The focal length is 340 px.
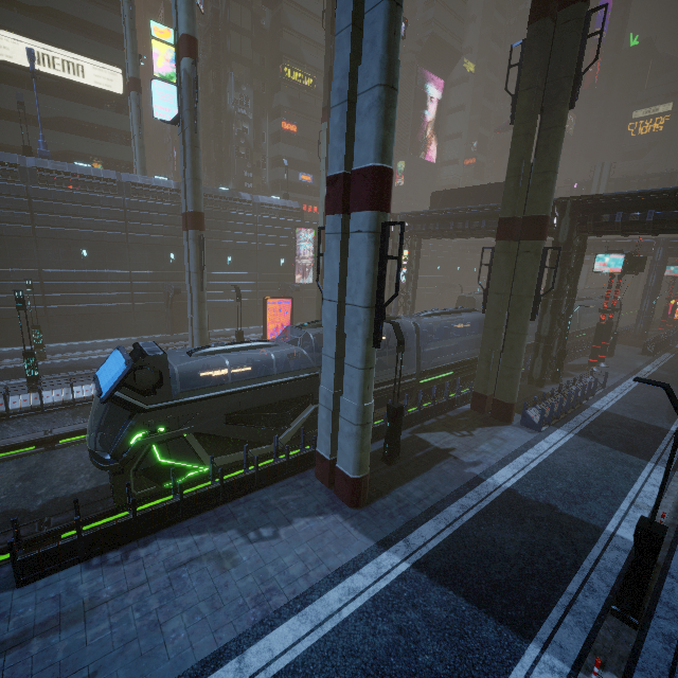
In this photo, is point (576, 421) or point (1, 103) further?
point (1, 103)

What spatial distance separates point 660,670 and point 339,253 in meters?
11.8

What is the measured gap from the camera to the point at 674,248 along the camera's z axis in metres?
38.4

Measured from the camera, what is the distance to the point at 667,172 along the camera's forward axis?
55594 mm

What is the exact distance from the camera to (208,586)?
821cm

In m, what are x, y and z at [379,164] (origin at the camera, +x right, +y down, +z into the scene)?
(1.04, -4.43, 8.61)

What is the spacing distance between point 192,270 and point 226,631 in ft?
61.9

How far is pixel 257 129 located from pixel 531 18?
39876mm

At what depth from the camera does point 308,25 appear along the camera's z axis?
44.6 m

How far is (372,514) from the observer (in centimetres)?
1081

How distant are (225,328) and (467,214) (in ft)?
84.4

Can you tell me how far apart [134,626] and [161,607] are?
22.2 inches

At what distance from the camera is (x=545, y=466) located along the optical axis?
13930 millimetres

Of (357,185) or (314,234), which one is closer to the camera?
(357,185)

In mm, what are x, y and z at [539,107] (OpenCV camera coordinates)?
(9035, -10418, 15258)

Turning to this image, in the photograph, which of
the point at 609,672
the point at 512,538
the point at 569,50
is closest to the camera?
the point at 609,672

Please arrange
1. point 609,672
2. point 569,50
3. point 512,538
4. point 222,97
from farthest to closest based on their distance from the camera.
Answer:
point 222,97
point 569,50
point 512,538
point 609,672

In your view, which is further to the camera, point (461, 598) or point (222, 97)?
point (222, 97)

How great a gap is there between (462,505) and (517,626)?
12.7ft

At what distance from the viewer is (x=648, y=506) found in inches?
467

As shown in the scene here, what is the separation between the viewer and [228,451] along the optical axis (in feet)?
41.3

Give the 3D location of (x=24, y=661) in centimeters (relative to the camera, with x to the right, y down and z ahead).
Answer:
(-607, 623, 655)

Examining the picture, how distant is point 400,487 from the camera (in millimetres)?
12156
